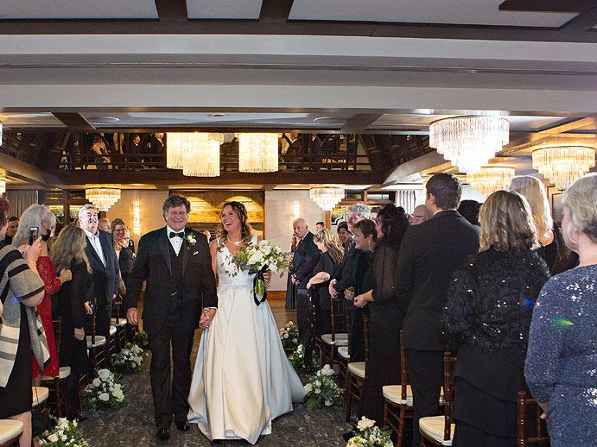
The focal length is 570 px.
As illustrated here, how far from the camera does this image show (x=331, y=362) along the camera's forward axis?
5.95m

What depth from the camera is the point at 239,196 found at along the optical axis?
16.0m

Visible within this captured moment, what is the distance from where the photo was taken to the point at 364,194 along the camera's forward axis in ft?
55.6

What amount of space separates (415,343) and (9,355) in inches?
94.5

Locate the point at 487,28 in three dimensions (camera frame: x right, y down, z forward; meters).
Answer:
(1.56, -1.62, 4.94)

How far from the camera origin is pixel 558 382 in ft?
6.82

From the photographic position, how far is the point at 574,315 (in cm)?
199

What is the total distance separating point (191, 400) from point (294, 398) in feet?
3.62

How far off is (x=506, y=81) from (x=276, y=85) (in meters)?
2.29

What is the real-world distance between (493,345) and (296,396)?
3092 mm

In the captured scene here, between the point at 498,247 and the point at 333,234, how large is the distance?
17.3ft

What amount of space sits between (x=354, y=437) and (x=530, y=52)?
363 cm

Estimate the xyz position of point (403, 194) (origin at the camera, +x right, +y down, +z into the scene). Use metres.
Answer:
(3.02, -0.84, 17.03)

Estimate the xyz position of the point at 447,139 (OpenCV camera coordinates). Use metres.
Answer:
(1.63, -0.93, 6.47)

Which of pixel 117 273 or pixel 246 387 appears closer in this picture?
pixel 246 387

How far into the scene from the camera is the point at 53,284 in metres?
4.31

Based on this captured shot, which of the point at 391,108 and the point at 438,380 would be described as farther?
the point at 391,108

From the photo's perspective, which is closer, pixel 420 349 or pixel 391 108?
pixel 420 349

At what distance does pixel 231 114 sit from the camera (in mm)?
6915

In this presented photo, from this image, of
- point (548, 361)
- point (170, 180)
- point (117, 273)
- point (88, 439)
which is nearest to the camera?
point (548, 361)

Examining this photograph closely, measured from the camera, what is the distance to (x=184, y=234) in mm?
4710

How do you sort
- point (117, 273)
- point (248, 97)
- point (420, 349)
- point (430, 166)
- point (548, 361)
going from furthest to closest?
point (430, 166) > point (117, 273) > point (248, 97) > point (420, 349) > point (548, 361)

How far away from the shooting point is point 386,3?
4378mm
